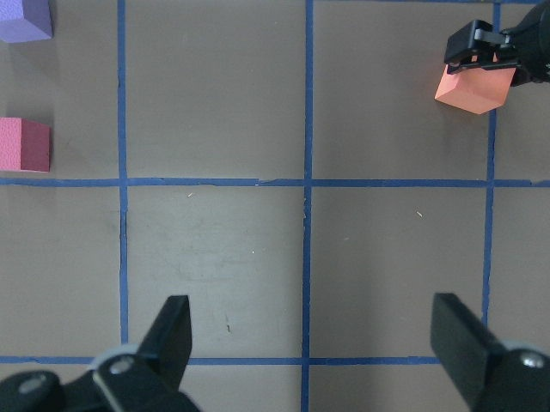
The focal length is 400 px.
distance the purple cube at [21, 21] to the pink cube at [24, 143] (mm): 140
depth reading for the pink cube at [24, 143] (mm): 470
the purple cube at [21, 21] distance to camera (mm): 457
